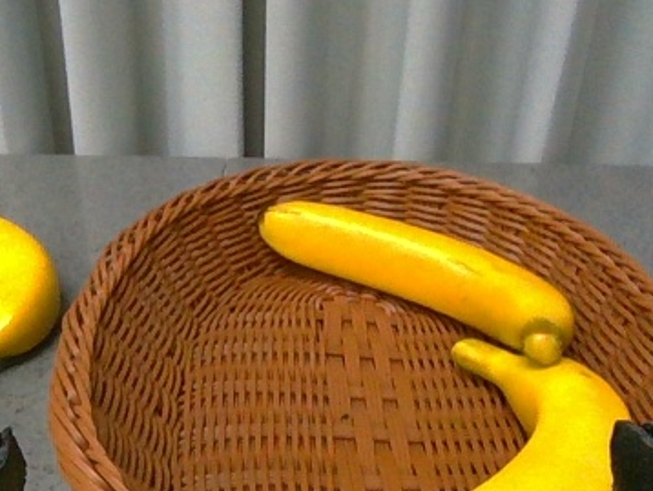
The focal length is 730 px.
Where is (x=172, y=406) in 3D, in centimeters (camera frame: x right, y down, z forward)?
(-6.8, 7.1, 31.1)

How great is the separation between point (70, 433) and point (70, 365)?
3.6 cm

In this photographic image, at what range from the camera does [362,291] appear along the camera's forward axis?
41.9cm

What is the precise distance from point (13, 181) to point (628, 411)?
471mm

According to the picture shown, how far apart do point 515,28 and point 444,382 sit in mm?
393

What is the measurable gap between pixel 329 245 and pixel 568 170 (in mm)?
341

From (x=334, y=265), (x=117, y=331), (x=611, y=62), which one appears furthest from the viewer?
(x=611, y=62)

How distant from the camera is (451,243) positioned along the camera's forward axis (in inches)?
15.42

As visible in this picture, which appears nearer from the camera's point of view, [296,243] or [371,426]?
[371,426]

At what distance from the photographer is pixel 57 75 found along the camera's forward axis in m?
0.637

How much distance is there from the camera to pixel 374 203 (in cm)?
43.8

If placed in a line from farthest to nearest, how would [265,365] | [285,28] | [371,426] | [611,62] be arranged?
[611,62], [285,28], [265,365], [371,426]

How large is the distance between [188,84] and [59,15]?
12.5 cm

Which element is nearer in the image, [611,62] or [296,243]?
[296,243]

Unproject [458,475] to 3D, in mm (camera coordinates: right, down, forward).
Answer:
(53, 94, 300)

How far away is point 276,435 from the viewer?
1.019ft

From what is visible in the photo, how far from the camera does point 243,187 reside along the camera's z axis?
409 millimetres

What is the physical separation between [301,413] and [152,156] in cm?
37.3

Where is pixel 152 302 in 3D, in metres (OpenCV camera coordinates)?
(-0.083, 0.027, 0.338)

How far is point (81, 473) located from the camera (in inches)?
8.15

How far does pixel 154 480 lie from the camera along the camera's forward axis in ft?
0.874

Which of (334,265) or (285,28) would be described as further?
(285,28)

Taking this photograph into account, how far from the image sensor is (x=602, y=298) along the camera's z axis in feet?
1.180
